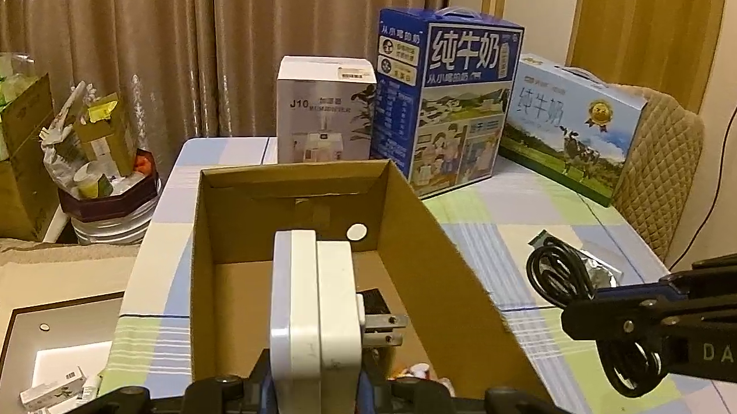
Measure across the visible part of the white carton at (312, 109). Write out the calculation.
Physical size: about 13.2 cm
Edge pixels: (277, 109), (373, 109)
Size in pixels = 373 - 277 = 96 px
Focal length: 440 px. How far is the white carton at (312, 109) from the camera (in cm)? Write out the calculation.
Distance from the camera = focal length * physical size / size in pixels = 440 * 13.2 / 96 = 60.5 cm
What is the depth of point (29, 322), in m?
0.653
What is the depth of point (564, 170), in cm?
71.7
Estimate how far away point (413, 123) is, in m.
0.558
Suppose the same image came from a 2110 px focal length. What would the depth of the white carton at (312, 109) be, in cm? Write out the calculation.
Distance from the camera = focal length * physical size / size in pixels = 2110 * 13.2 / 96 = 290.1 cm
